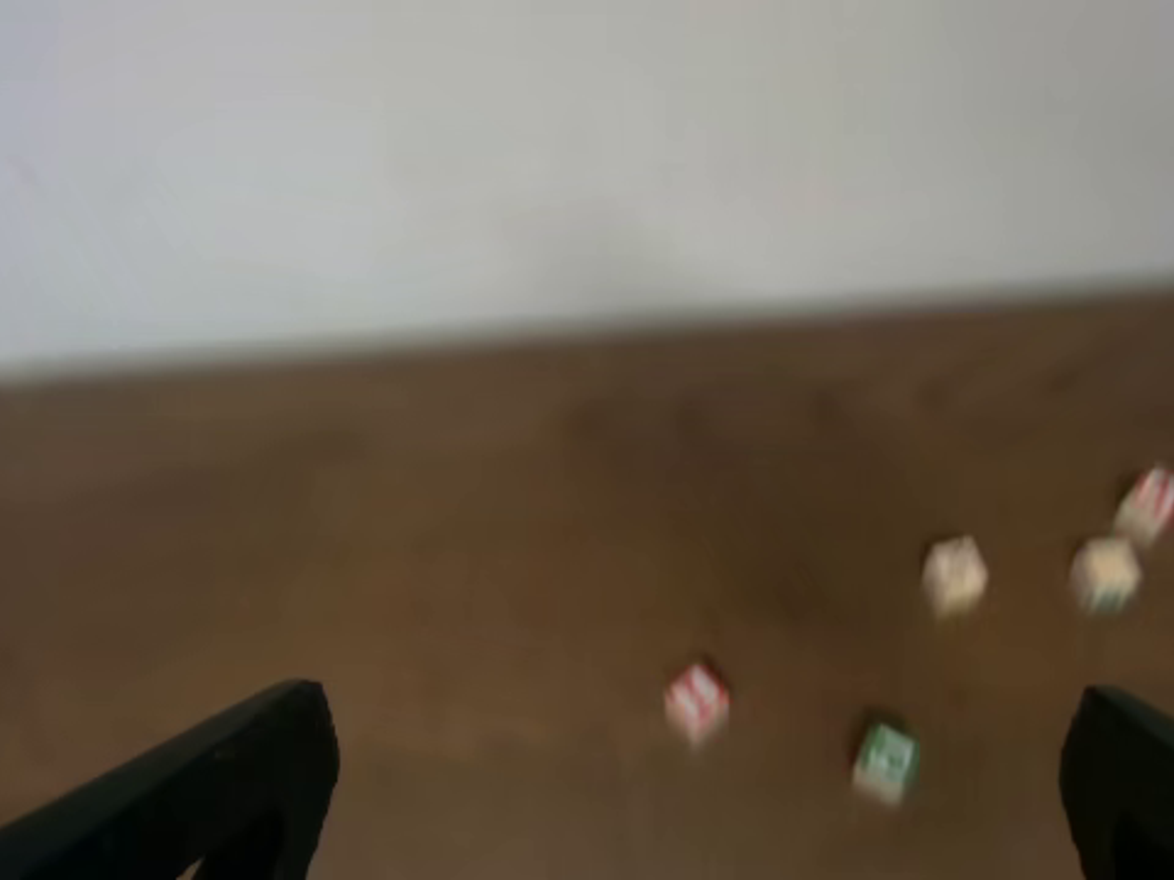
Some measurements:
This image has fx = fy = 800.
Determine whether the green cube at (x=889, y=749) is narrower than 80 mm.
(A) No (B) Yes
B
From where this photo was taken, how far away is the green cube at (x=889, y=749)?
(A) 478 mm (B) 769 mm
A
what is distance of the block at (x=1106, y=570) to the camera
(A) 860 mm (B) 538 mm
B
